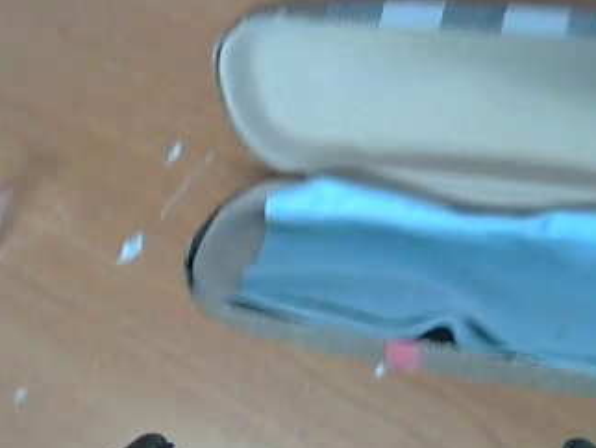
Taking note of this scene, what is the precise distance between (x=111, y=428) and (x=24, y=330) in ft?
0.167

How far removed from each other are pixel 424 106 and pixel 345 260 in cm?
5.4

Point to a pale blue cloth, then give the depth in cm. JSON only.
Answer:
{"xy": [484, 278], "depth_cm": 21.6}

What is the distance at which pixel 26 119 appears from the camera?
286 mm

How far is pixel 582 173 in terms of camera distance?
21.5 cm

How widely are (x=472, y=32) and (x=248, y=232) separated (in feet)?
0.308

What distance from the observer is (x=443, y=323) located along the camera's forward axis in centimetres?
18.7

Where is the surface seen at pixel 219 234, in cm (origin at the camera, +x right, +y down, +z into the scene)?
(-2.4, 0.3, 23.0)

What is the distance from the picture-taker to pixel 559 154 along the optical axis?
217 millimetres

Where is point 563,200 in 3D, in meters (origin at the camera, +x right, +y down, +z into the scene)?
(0.081, -0.007, 0.214)

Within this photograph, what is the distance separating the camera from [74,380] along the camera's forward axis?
27.3 centimetres

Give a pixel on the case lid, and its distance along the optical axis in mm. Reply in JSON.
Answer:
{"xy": [502, 110], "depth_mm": 217}

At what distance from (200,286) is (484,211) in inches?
3.45

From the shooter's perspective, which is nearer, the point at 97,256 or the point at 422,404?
the point at 422,404

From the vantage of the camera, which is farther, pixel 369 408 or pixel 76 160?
pixel 76 160

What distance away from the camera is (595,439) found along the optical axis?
21.8 cm

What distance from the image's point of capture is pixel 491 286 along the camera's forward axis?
0.212 meters

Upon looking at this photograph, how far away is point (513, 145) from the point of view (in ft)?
0.725

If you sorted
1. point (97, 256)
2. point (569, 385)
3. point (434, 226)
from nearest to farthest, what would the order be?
point (569, 385), point (434, 226), point (97, 256)
